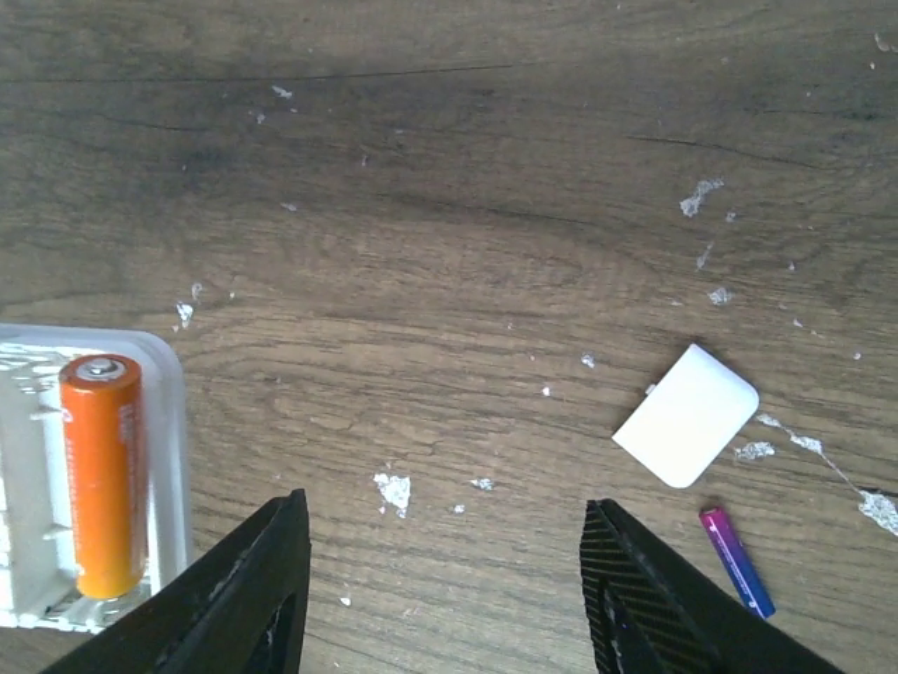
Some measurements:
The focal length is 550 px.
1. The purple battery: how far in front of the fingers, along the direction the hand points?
0.099 metres.
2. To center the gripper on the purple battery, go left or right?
Right.
